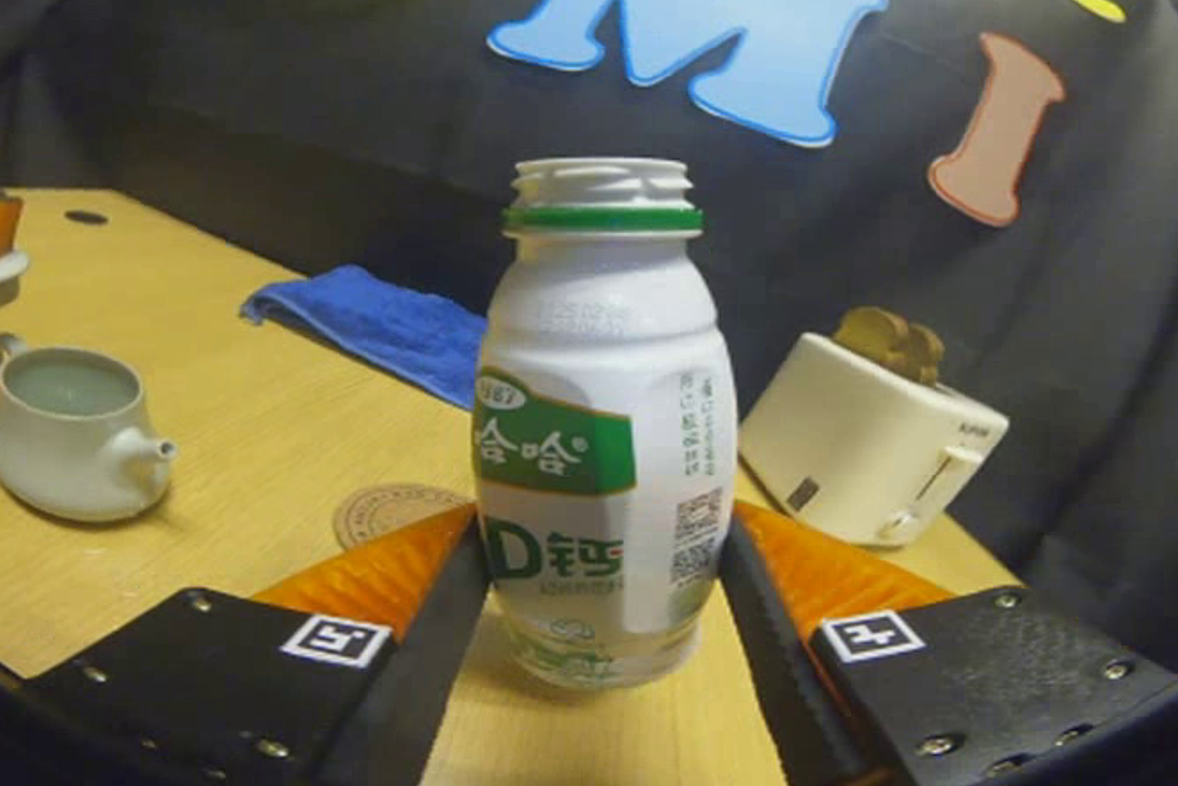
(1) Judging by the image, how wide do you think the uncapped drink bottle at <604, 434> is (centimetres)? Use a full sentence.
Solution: From the image, the width of the uncapped drink bottle at <604, 434> is estimated at 5.4 centimetres.
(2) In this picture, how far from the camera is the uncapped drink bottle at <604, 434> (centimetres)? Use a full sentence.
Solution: The range from the camera to the uncapped drink bottle at <604, 434> is 10.4 centimetres.
